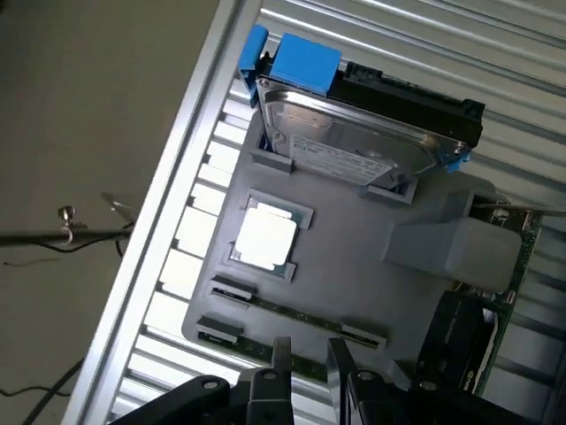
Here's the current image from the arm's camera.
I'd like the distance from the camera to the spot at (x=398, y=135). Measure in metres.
about 0.156 metres
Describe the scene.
A grey holder with computer parts sits on a ridged metal surface, seen at an angle. It holds a hard drive, a shiny square chip, two thin green circuit boards and a larger board on the right. Black gripper fingers reach in from the bottom, and cables are visible on the left.
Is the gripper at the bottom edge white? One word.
Black
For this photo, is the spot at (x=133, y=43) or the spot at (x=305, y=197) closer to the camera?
the spot at (x=305, y=197)
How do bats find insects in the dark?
Many bats make high-pitched calls and listen for the echoes.
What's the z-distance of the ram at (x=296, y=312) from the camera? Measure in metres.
about 0.287 metres
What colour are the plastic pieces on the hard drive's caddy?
Bright blue
